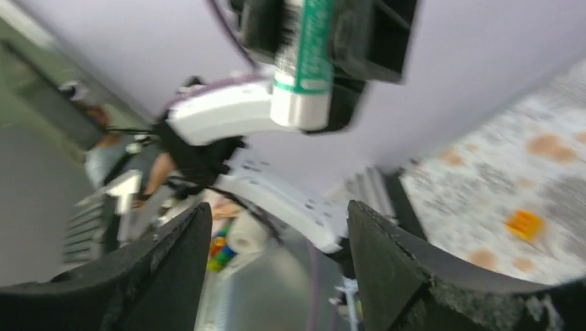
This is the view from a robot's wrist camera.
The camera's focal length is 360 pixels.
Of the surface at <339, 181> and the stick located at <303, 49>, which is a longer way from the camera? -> The surface at <339, 181>.
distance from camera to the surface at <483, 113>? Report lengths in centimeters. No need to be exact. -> Approximately 74 centimeters.
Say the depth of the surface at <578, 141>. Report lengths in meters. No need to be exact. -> Approximately 0.55 meters.
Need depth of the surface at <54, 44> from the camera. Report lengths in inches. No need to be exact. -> Approximately 27 inches.
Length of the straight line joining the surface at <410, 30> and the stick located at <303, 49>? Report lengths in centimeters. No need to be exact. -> Approximately 7 centimeters.
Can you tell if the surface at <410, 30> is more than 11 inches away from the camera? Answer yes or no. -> No.
